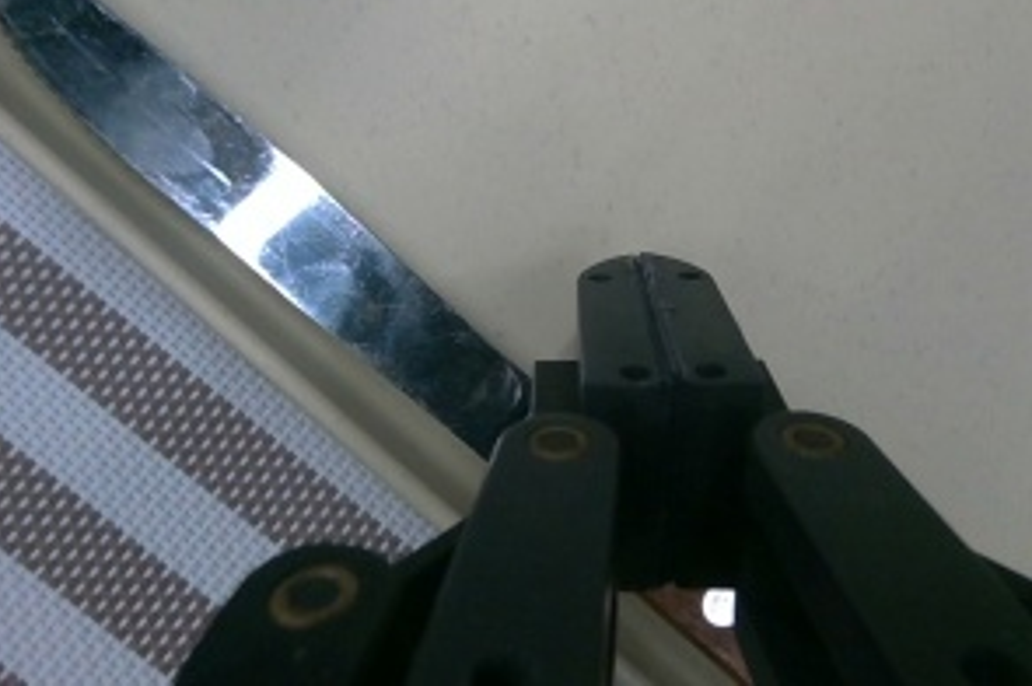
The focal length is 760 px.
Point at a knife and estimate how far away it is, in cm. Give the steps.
Position in the image: (208, 162)
Endpoints: (187, 212), (254, 132)
Size in pixels = √((254 - 187)² + (212 - 132)²) = 104 px
True size ≈ 1.6 cm
Depth = focal length × true size / size in pixels = 760 × 1.6 / 104 = 11.7 cm
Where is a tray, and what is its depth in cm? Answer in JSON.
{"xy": [904, 82], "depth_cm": 13.6}
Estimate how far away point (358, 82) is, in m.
0.121
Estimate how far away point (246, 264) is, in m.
0.113
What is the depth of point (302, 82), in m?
0.119
